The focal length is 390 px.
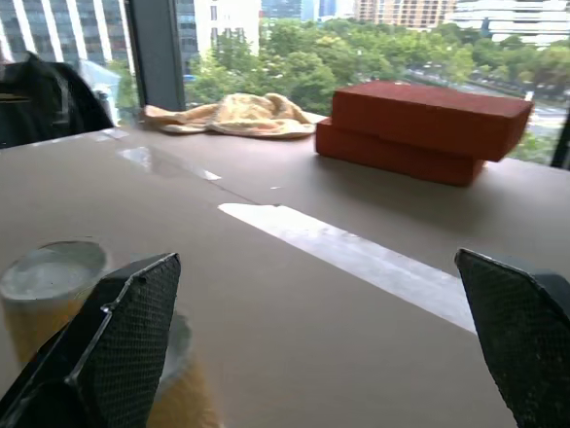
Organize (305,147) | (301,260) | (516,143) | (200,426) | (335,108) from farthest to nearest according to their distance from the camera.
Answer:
(305,147) > (335,108) > (516,143) > (301,260) > (200,426)

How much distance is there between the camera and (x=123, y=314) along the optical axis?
0.226 feet

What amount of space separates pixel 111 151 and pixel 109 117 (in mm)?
530

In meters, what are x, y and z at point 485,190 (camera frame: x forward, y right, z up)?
(0.465, 0.245, 0.029)

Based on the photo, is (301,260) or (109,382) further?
(301,260)

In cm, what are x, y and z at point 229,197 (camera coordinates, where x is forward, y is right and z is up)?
(44.5, -6.4, 1.8)

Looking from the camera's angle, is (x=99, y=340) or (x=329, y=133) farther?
(x=329, y=133)

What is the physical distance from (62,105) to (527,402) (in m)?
1.142

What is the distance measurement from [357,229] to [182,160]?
290 millimetres

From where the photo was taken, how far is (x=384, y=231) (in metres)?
0.382

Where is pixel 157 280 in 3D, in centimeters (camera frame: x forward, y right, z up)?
(8.6, -2.9, -1.5)

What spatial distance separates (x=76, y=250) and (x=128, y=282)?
0.461 feet

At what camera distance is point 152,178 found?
0.496 meters

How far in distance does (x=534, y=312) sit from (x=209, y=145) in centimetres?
57.8

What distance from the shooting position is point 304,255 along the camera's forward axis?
350mm

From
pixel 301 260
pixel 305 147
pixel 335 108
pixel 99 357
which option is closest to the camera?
pixel 99 357

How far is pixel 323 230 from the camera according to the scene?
386 mm

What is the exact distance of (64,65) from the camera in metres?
0.999

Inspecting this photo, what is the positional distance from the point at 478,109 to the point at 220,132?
40.4 centimetres

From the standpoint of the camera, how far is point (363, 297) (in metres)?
0.300

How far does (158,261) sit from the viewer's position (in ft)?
0.292

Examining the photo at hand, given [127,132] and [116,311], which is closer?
[116,311]

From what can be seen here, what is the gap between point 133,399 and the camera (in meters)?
0.070
